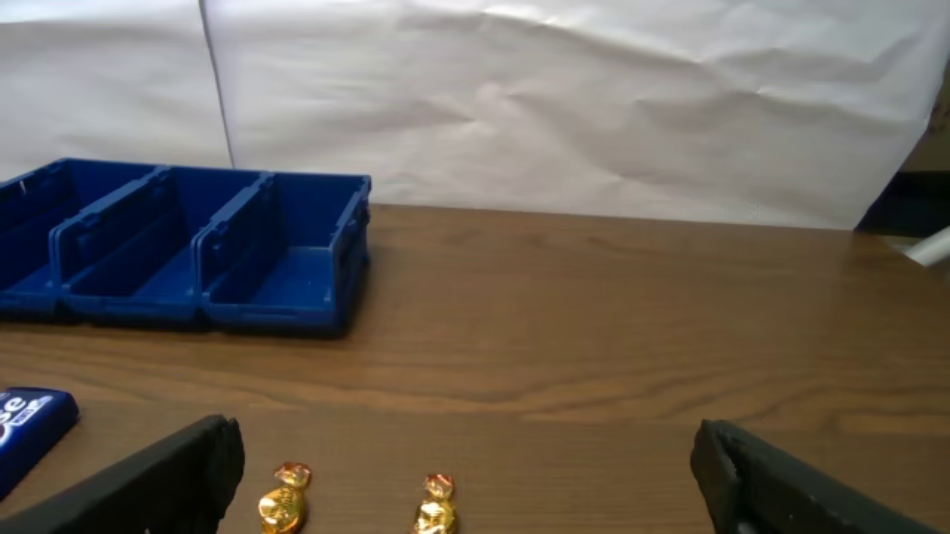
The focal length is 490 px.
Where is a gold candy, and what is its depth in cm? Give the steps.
Pixel: (282, 506)
Edges: (264, 496), (305, 501)
Size in pixels = √((305 - 264)² + (501 - 496)²) = 41 px
Real size ≈ 2.1 cm
Distance from the camera = focal length · real size / size in pixels = 490 · 2.1 / 41 = 25.1 cm
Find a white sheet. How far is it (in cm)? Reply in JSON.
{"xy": [698, 110], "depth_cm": 55.6}
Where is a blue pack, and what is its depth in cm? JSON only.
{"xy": [37, 410], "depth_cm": 27.2}
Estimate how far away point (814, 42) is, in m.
0.520
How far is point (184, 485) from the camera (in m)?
0.078
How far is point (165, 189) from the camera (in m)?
0.443
